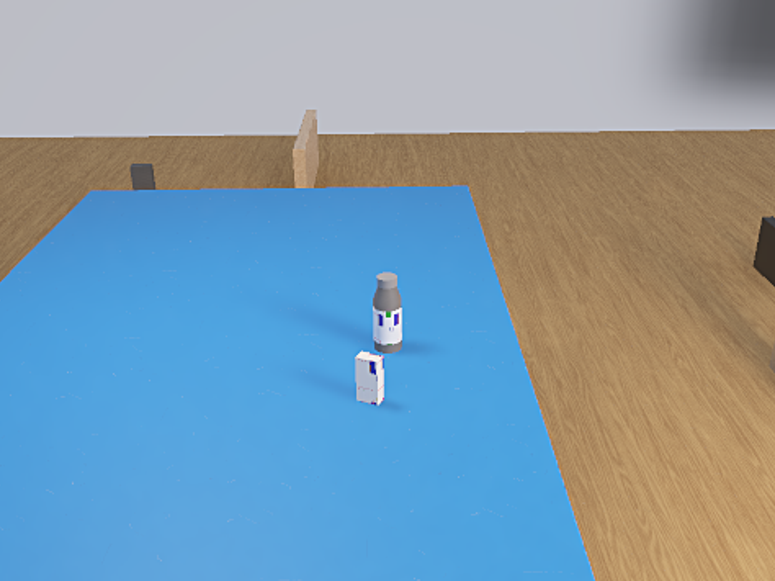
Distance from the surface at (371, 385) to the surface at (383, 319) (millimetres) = 149
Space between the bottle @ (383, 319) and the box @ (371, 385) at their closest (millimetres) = 122
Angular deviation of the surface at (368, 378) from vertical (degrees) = 0
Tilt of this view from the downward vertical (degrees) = 66
